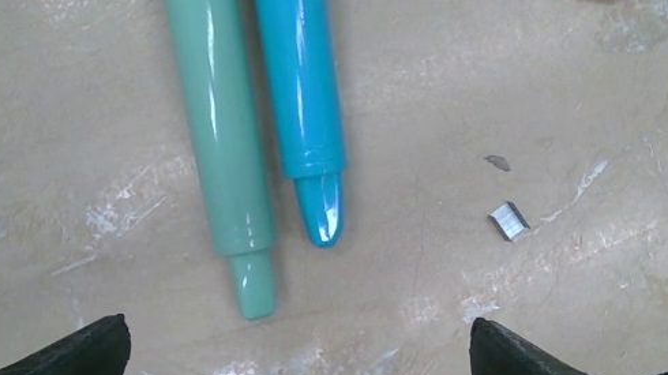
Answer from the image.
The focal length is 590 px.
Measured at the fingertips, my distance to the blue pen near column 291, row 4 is 169 millimetres.
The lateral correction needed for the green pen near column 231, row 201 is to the left.
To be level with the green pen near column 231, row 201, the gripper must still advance 114 millimetres.
